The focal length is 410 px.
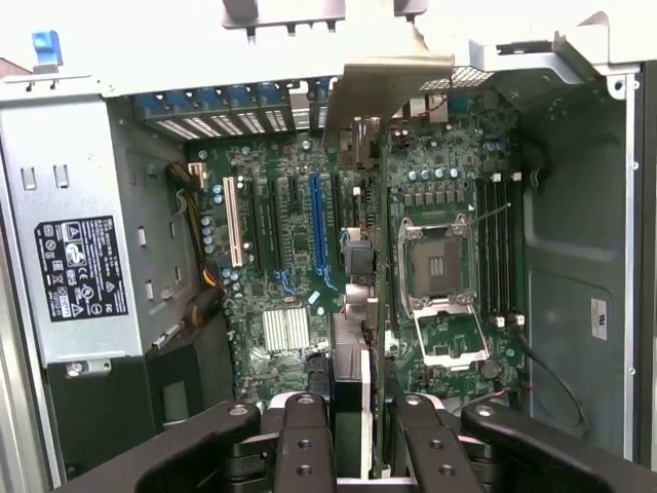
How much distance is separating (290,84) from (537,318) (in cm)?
32.3

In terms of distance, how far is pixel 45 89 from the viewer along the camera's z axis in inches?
9.47

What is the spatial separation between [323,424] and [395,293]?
32.6 cm

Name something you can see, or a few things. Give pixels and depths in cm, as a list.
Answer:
- socket (435, 272): 41.0 cm
- gpu (353, 354): 12.9 cm

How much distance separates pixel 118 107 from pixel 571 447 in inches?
11.42

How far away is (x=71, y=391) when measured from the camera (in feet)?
0.868

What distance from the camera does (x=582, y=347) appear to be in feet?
1.099

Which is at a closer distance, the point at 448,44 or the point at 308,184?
the point at 448,44

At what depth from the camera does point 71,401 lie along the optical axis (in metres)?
0.265

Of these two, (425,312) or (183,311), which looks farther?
(425,312)

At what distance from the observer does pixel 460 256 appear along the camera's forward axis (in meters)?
0.409

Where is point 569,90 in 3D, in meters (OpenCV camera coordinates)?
(0.171, -0.114, 0.283)

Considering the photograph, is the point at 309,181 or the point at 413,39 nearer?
the point at 413,39

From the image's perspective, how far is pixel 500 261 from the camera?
0.410m

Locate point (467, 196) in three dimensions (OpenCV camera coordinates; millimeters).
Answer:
(140, -55, 404)

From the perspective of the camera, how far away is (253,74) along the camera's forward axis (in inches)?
9.48

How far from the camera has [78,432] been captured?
0.268 metres

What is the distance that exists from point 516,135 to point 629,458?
0.945 feet
